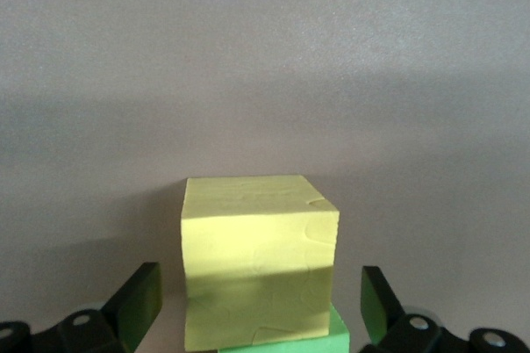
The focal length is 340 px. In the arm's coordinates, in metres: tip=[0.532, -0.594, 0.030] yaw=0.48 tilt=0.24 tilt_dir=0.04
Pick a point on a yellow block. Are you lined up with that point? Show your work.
Yellow block: at (260, 270)
Going straight down, the gripper lands at: (262, 283)
Error right in the image ≈ -0.005 m
Error up in the image ≈ 0.024 m
Image right, in the arm's axes = (cos(yaw), sin(yaw)) = (cos(0.48), sin(0.48)) = (0.887, 0.462)
Image up, in the arm's axes = (-sin(yaw), cos(yaw)) = (-0.462, 0.887)
Move = error right × image right + error up × image up = -0.005 × (0.887, 0.462) + 0.024 × (-0.462, 0.887) = (-0.016, 0.019) m
Goal = tip + move = (0.532, -0.594) + (-0.016, 0.019) = (0.516, -0.575) m
Length of the move = √((-0.016)² + 0.019²) = 0.025 m
Lined up (within 0.02 m)? 0.025 ≥ 0.02, so no
